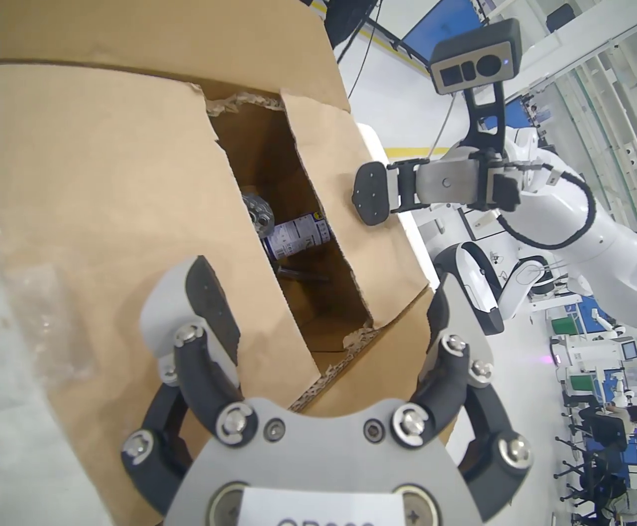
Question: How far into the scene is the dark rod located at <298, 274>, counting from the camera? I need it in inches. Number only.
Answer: 13.4

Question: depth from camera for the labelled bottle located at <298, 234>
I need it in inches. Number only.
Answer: 11.8

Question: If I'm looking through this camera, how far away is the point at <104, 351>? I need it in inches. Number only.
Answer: 4.0

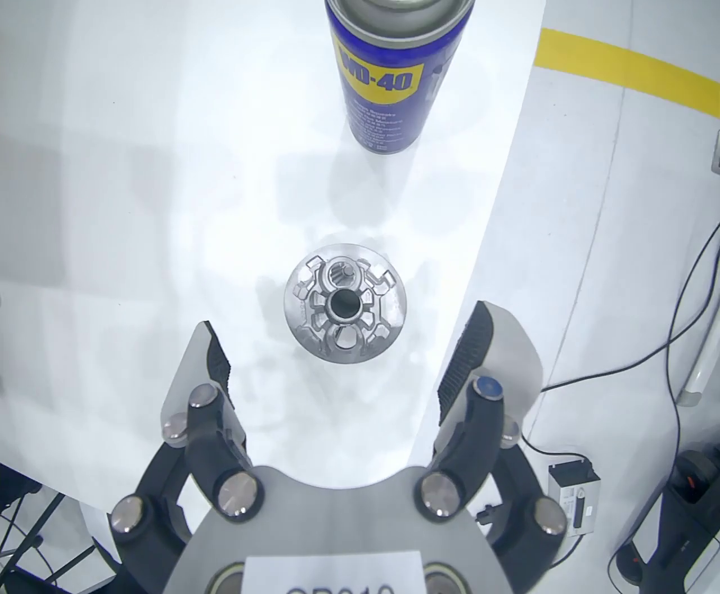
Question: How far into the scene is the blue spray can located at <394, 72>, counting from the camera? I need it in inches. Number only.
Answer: 3.0

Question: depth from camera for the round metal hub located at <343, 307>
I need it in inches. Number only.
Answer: 5.0

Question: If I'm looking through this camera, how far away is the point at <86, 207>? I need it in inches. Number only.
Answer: 7.2

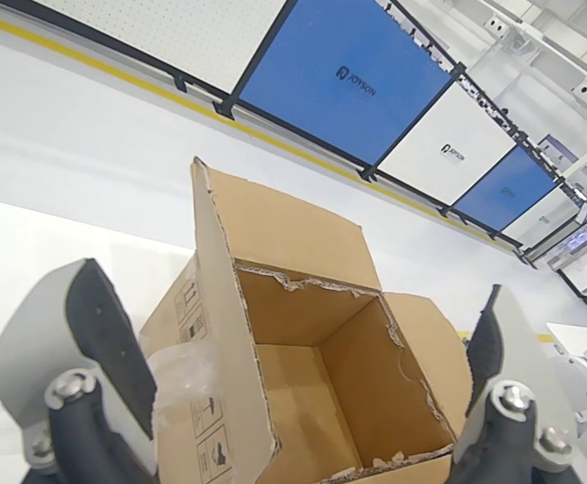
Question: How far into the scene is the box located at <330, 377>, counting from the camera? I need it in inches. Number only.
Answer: 23.9

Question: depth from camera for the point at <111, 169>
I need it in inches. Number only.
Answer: 62.7

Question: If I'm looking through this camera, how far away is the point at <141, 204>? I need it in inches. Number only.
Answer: 61.3

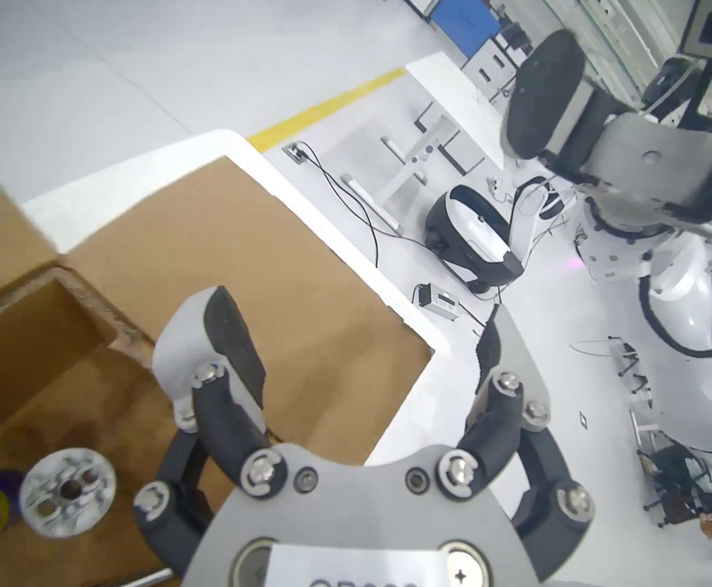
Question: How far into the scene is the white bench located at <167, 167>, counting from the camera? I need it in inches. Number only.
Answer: 14.0

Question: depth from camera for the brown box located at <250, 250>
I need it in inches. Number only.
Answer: 7.1

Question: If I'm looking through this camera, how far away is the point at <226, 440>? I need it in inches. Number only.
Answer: 2.6

